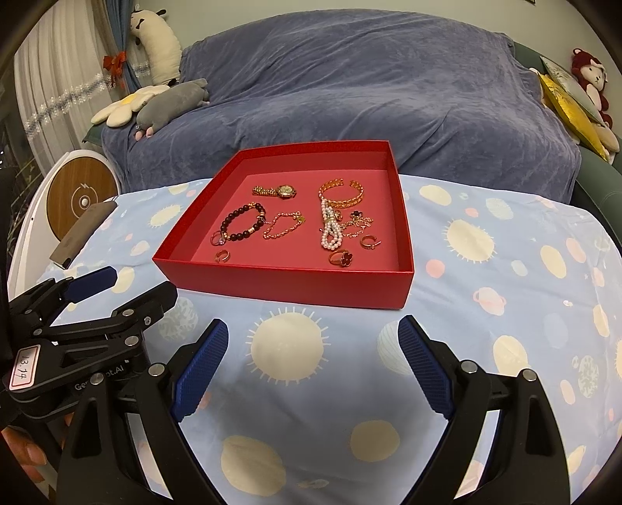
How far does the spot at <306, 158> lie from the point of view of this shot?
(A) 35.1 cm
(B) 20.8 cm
A
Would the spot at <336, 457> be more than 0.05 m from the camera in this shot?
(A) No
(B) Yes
B
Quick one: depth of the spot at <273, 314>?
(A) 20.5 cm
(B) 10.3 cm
A
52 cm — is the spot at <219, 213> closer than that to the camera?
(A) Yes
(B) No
A
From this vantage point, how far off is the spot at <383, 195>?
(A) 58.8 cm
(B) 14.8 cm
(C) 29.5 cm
C
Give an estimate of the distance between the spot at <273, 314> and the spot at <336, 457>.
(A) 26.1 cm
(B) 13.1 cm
B
